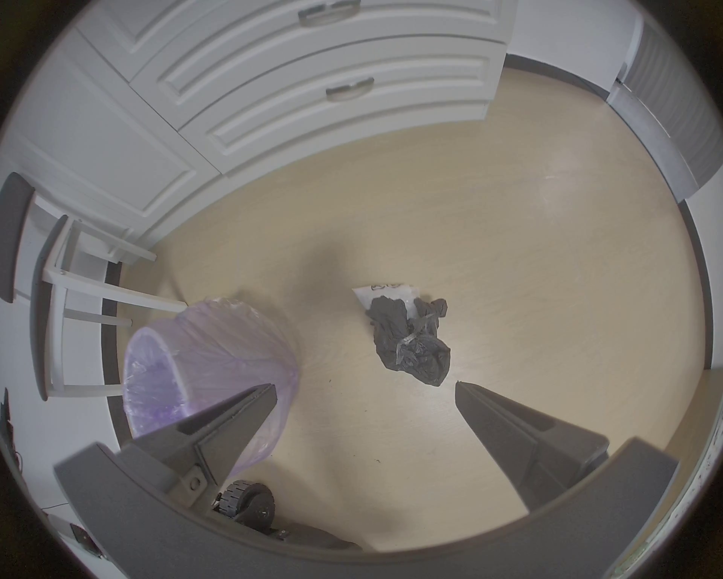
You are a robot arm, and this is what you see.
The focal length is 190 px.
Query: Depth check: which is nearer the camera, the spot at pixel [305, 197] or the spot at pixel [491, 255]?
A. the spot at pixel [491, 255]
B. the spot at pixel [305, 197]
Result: A
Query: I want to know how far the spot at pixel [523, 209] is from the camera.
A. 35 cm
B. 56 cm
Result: A
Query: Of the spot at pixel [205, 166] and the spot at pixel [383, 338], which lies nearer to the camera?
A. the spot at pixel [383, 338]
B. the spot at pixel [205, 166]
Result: A
